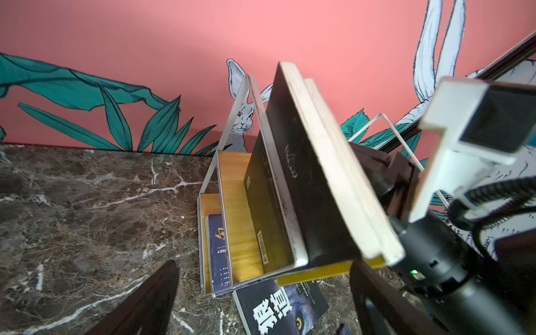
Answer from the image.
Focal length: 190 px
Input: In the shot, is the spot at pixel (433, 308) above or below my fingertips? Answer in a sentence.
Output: The spot at pixel (433, 308) appears below the fingertips in the shot.
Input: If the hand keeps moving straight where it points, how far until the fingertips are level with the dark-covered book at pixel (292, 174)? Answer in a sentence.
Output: Moving straight along its axis, the tool tip reaches the level of the dark-covered book at pixel (292, 174) after 7.6 centimetres.
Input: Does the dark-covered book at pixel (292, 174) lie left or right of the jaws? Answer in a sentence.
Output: To bring the tool in line with the dark-covered book at pixel (292, 174), nudge it right.
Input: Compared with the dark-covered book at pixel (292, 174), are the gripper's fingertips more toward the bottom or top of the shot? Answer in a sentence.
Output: The gripper's fingertips are closer to the bottom edge than the dark-covered book at pixel (292, 174).
